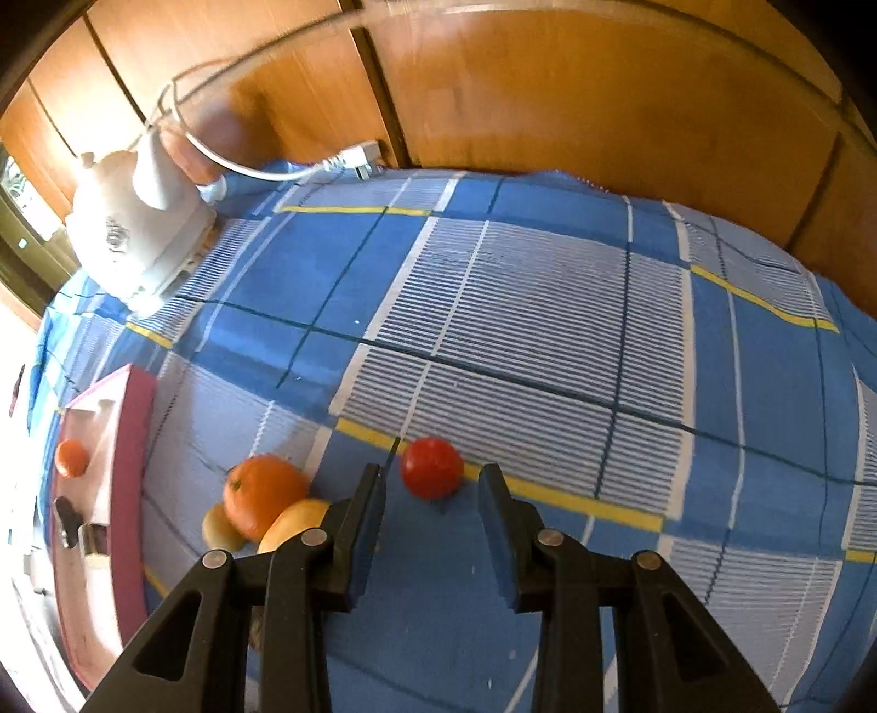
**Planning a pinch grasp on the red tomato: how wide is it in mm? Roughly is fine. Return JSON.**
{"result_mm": 25}

